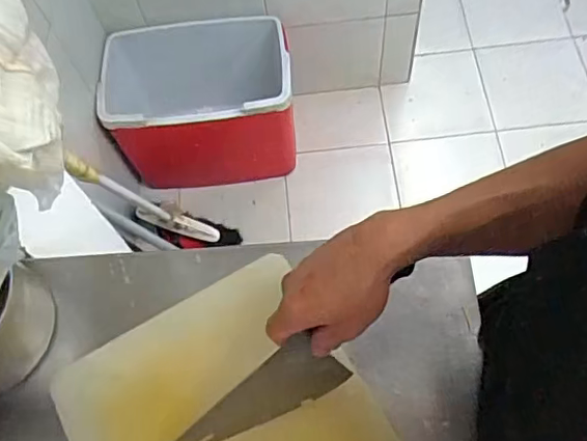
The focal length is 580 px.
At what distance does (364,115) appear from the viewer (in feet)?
6.026

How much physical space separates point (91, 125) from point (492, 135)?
1.098m

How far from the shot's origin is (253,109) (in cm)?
134.6

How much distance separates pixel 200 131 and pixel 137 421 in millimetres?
966

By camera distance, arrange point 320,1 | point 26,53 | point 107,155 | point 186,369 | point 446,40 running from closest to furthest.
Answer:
point 26,53
point 186,369
point 320,1
point 107,155
point 446,40

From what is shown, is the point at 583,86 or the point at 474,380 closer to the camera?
the point at 474,380

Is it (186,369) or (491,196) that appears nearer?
(491,196)

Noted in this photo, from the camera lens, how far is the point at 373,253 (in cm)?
42.8

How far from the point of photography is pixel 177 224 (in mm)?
1458

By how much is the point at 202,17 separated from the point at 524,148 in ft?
3.238

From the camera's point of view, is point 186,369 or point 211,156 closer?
point 186,369

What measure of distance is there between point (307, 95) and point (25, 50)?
4.565 feet

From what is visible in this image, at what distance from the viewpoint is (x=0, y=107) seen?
370mm

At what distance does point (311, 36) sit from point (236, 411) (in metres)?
1.234

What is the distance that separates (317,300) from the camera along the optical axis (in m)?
0.444

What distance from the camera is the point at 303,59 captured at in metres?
1.628

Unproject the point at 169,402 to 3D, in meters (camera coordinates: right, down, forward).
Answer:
(-0.113, 0.166, 0.533)

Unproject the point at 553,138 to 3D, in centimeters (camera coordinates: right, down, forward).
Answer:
(75.3, -23.8, 169.2)

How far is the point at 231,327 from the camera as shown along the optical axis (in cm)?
56.1

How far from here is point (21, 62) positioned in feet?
1.270

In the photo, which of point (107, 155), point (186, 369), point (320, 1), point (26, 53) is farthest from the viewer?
point (107, 155)

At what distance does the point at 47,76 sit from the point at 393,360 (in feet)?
1.267

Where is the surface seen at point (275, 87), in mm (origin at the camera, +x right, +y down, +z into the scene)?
(-52, -380, 1672)
